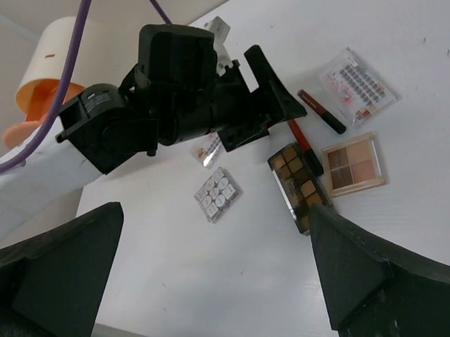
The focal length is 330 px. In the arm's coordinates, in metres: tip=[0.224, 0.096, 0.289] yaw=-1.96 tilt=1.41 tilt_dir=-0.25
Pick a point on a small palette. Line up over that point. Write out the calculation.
Small palette: at (351, 165)
Spot straight below the gripper: (396, 283)
Gap right in the image ~ -0.020 m
Gap up in the image ~ 0.142 m
Image right, in the arm's axes = (cos(yaw), sin(yaw)) = (cos(-1.96), sin(-1.96)) = (-0.379, -0.925)
Image up, in the arm's axes = (-sin(yaw), cos(yaw)) = (0.925, -0.379)
Move = gap right * image right + gap up * image up = -0.020 * (-0.379, -0.925) + 0.142 * (0.925, -0.379) = (0.139, -0.035) m
Goal = tip + move = (0.224, 0.096) + (0.139, -0.035) = (0.363, 0.061) m
Distance to move = sqrt(0.139**2 + (-0.035)**2) = 0.143 m
Lined up before moving (within 0.02 m)? 0.143 >= 0.02, so no
